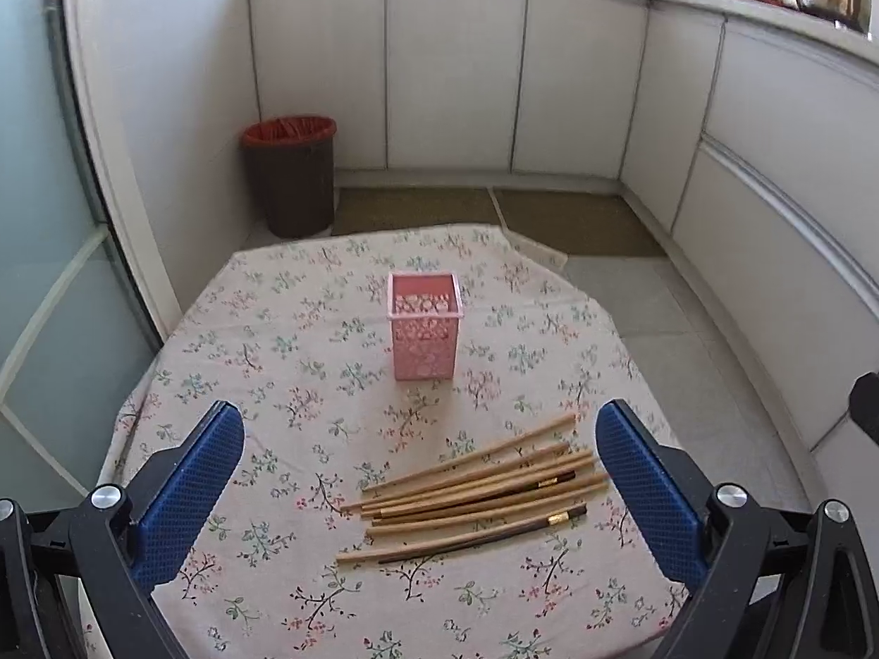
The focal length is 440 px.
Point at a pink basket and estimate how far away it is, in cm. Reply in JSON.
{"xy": [420, 337], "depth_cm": 44.6}
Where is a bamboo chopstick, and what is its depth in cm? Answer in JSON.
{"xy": [443, 545], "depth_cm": 33.3}
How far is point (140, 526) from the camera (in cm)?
6.1
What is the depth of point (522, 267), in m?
0.650
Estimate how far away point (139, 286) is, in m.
0.476
